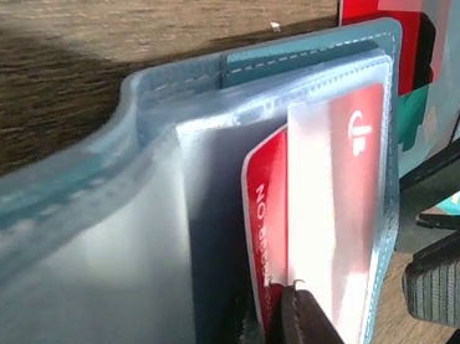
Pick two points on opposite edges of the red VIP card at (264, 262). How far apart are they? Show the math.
Real span ≈ 3.3 cm
Opposite edges: (264, 140), (264, 329)
Span in pixels = 329 - 140 = 189 px
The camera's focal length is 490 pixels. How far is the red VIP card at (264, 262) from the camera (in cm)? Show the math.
Depth = focal length × real span / span in pixels = 490 × 3.3 / 189 = 8.6 cm
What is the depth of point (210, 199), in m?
0.082
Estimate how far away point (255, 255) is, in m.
0.084
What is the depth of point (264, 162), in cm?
8.3
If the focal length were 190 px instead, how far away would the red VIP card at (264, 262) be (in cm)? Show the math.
Depth = focal length × real span / span in pixels = 190 × 3.3 / 189 = 3.3 cm
